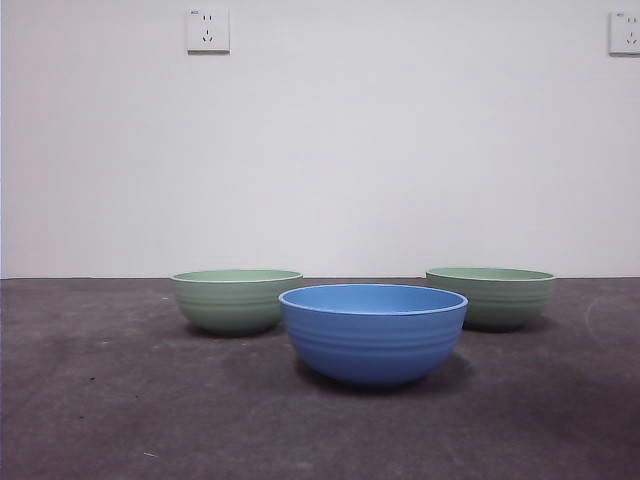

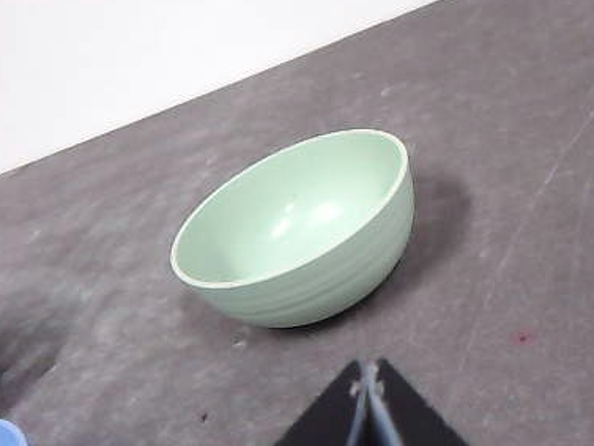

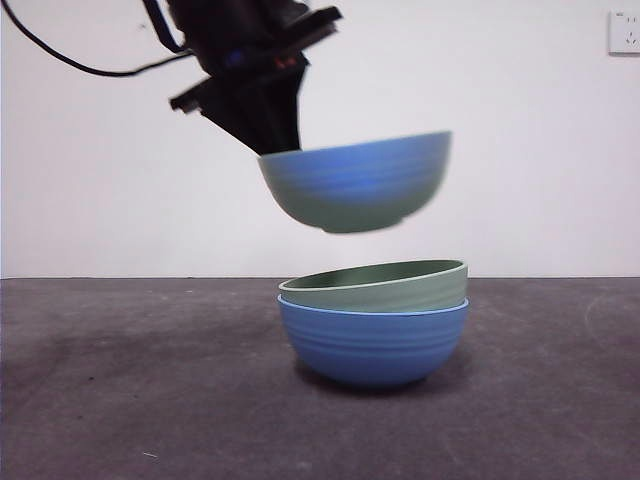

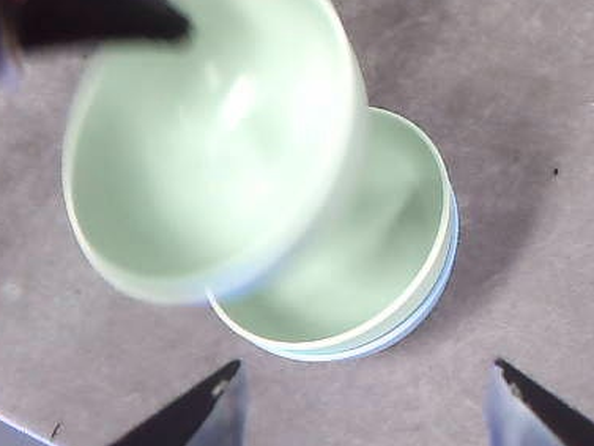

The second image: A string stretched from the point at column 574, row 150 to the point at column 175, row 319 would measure 26 centimetres.
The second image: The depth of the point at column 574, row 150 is 40 centimetres.
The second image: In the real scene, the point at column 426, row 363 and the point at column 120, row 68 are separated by 61 centimetres, point to point.
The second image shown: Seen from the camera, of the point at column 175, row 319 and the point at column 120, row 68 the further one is the point at column 120, row 68.
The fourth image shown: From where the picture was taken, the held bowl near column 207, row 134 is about 33 centimetres away.
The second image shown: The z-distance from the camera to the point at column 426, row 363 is 31 centimetres.
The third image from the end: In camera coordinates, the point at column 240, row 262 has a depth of 42 centimetres.
